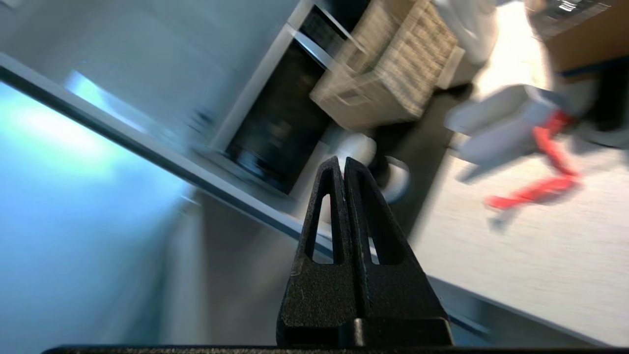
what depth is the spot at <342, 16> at approx. 1036 mm
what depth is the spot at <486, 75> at approx. 658 mm
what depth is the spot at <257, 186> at approx. 976 mm
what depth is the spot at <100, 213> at approx. 495 mm
